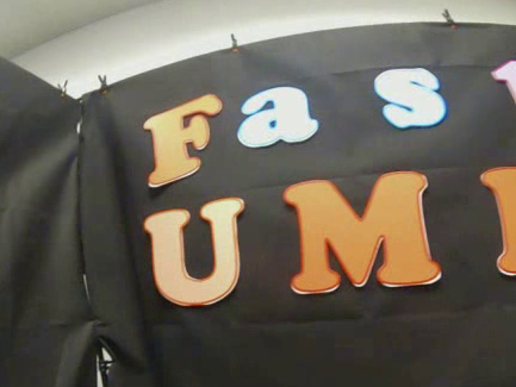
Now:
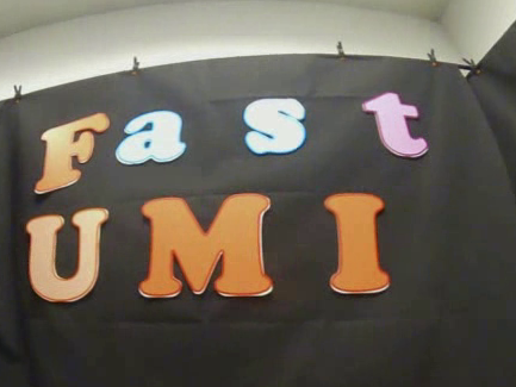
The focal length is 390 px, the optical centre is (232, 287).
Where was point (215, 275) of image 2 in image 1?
[377, 264]
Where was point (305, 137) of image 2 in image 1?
[446, 108]
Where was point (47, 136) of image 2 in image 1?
[150, 124]
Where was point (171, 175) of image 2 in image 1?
[307, 156]
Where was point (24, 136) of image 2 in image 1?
[121, 127]
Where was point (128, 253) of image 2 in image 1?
[271, 245]
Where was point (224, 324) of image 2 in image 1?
[388, 317]
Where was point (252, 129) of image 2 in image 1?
[387, 101]
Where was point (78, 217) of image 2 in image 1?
[207, 209]
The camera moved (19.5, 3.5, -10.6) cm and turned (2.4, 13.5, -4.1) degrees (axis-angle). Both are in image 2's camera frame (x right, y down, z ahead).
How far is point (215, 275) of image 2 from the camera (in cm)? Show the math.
Match in image 1: (377, 264)
Lens distortion: too large to triangulate
Depth by eye ≈ 114.2 cm
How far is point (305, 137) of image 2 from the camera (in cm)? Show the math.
Match in image 1: (446, 108)
Lens distortion: too large to triangulate
Depth by eye ≈ 115.9 cm
